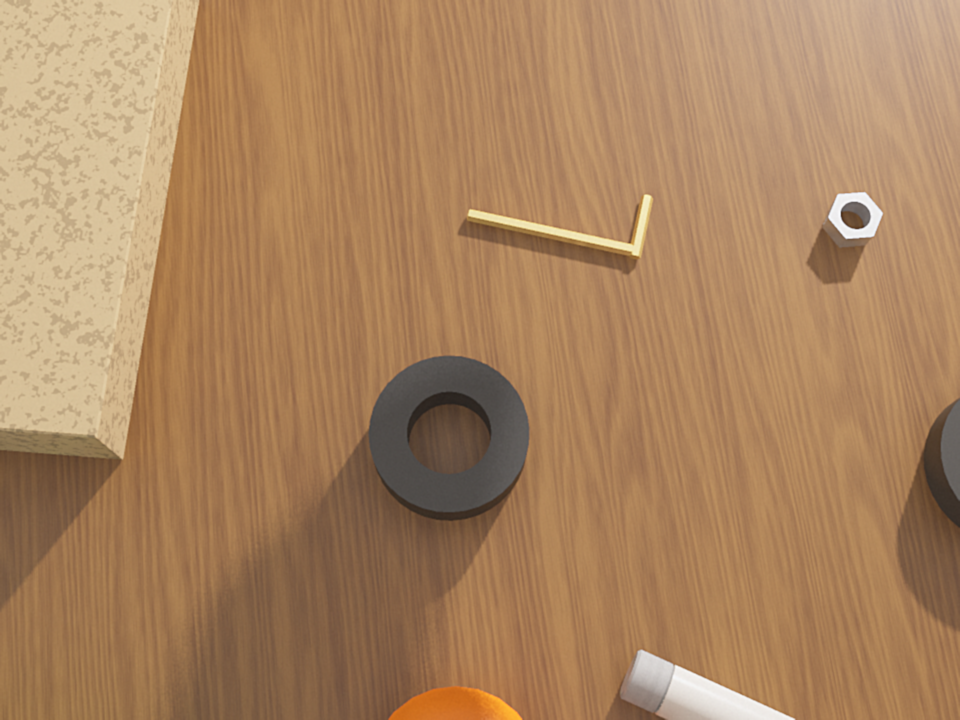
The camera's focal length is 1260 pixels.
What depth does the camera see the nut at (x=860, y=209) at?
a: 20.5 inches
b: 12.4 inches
a
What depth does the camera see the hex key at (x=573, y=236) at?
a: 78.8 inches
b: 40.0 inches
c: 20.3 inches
c
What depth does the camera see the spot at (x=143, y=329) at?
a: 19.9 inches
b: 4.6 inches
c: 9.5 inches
a
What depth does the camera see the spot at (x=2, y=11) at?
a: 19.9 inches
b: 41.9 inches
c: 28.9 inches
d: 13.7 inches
a
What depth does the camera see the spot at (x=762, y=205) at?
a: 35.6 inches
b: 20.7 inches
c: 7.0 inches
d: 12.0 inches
b
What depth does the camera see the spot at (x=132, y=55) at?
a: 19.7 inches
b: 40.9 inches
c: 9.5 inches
a
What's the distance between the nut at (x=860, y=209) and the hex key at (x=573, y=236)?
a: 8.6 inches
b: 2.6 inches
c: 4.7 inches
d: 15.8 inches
c
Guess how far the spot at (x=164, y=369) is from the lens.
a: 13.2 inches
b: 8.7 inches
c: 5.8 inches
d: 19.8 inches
d
